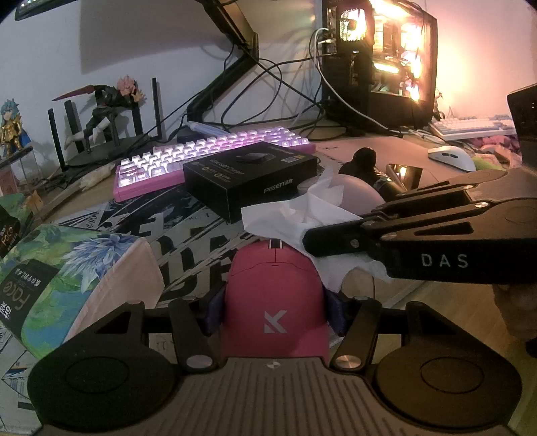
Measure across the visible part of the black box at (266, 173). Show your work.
Real span ≈ 15.0 cm
Opposite edges: (195, 197), (316, 157)
Apparent span = √((316 − 195)² + (197 − 157)²) = 127 px
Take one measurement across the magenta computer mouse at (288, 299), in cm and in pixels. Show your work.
Real span ≈ 5.3 cm
Opposite edges: (225, 296), (323, 301)
Apparent span = √((323 − 225)² + (301 − 296)²) = 98 px
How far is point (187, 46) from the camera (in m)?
0.467
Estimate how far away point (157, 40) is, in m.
0.424
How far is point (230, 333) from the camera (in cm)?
11.8
